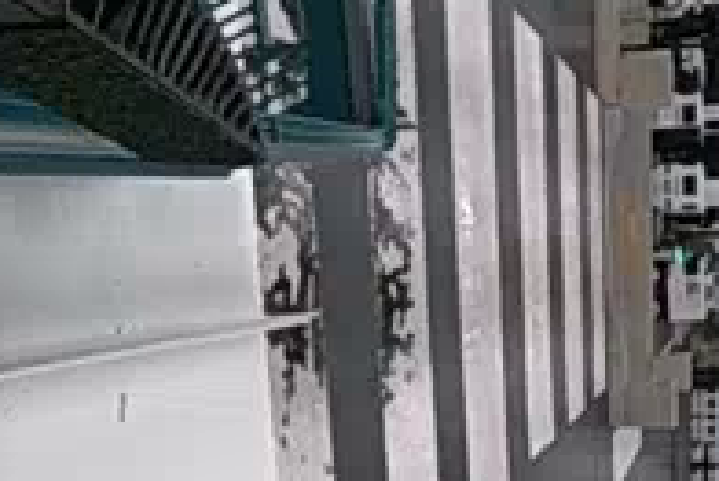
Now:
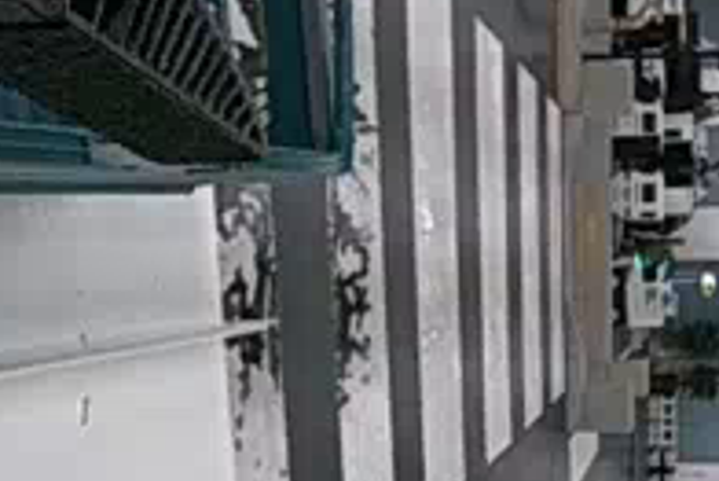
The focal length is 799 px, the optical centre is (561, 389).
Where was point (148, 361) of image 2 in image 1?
[187, 355]
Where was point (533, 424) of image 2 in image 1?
[576, 419]
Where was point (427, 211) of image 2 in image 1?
[468, 206]
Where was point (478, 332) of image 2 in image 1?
[520, 327]
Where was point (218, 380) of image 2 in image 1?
[260, 374]
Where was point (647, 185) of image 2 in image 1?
[688, 177]
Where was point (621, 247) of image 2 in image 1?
[662, 241]
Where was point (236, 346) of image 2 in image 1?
[279, 343]
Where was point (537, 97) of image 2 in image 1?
[576, 90]
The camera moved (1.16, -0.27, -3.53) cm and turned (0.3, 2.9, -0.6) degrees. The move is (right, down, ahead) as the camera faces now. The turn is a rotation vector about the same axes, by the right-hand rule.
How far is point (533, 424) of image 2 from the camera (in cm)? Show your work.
In image 1: (576, 419)
Lens distortion: small
Corrected for the turn = (576, 419) rotated by (-0.3, -2.9, 0.6) degrees = (535, 423)
Shift in x = 535 − 533 = 2 px, too small to triangulate
Depth by eye ≈ 540.2 cm
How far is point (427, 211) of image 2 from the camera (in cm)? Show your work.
In image 1: (468, 206)
Lens distortion: small
Corrected for the turn = (468, 206) rotated by (-0.3, -2.9, 0.6) degrees = (429, 208)
Shift in y = 208 − 211 = -3 px, too small to triangulate
Depth by eye ≈ 319.9 cm
